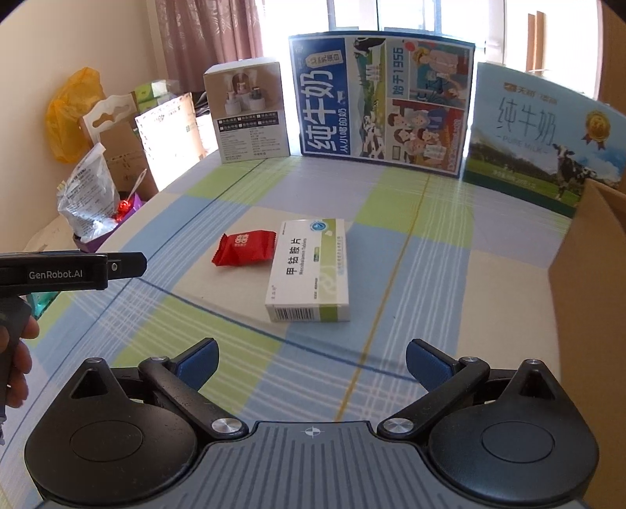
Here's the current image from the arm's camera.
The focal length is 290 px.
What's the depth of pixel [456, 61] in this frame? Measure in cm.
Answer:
28.7 centimeters
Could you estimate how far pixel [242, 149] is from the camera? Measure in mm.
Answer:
493 millimeters
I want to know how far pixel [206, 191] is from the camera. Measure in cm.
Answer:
44.5 centimeters
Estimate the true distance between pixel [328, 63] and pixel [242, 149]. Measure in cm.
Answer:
22.1 centimeters
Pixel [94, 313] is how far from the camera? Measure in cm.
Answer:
28.1 centimeters
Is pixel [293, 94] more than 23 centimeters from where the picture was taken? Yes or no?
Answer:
Yes
